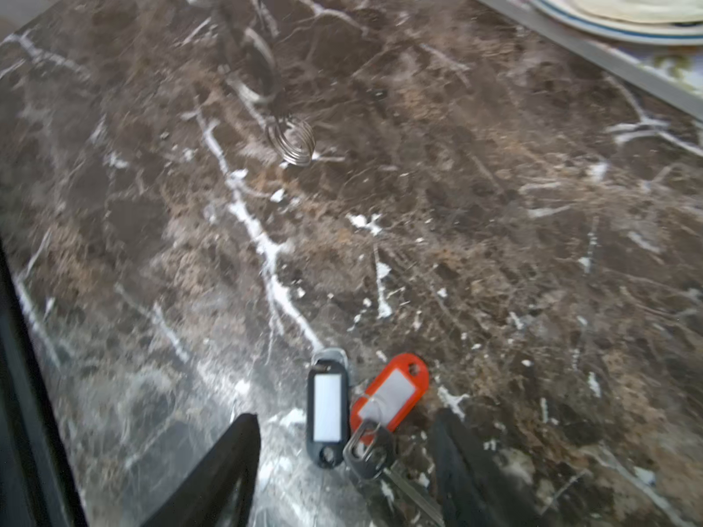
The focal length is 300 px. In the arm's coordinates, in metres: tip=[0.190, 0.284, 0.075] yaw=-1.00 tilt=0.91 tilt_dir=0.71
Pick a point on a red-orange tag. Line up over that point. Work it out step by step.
Red-orange tag: pixel (398, 387)
Spot straight below the gripper: (362, 419)
Offset right in the picture: about 0.020 m
Offset up in the picture: about 0.014 m
Picture right, in the arm's axes = (cos(yaw), sin(yaw)) = (cos(-1.00), sin(-1.00)) = (0.540, -0.841)
Picture up, in the arm's axes = (-sin(yaw), cos(yaw)) = (0.841, 0.540)
Move = offset right * picture right + offset up * picture up = 0.020 * (0.540, -0.841) + 0.014 * (0.841, 0.540) = (0.023, -0.009) m
New position = tip + move = (0.190, 0.284) + (0.023, -0.009) = (0.213, 0.275) m
Length of the move = sqrt(0.023^2 + (-0.009)^2) = 0.025 m
Lined up to begin with (within 0.02 m)? 0.025 >= 0.02, so no
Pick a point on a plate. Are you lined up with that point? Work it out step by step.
Plate: pixel (635, 31)
Spot straight below the gripper: (362, 419)
Offset right in the picture: about 0.180 m
Offset up in the picture: about 0.202 m
Picture right, in the arm's axes = (cos(yaw), sin(yaw)) = (cos(-1.00), sin(-1.00)) = (0.540, -0.841)
Picture up, in the arm's axes = (-sin(yaw), cos(yaw)) = (0.841, 0.540)
Move = offset right * picture right + offset up * picture up = 0.180 * (0.540, -0.841) + 0.202 * (0.841, 0.540) = (0.267, -0.042) m
New position = tip + move = (0.190, 0.284) + (0.267, -0.042) = (0.457, 0.242) m
Length of the move = sqrt(0.267^2 + (-0.042)^2) = 0.270 m
Lined up (within 0.02 m)? 0.270 >= 0.02, so no
